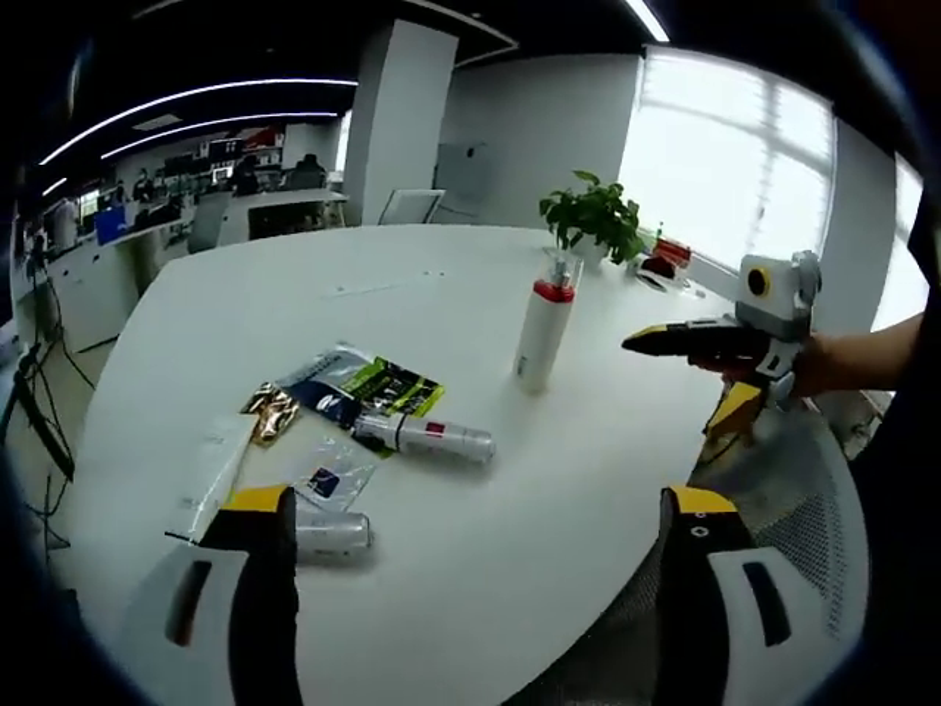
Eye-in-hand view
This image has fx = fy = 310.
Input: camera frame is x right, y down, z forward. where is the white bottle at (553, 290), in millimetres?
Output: (79, -63, 313)
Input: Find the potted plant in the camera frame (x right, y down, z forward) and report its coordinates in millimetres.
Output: (374, -412, 898)
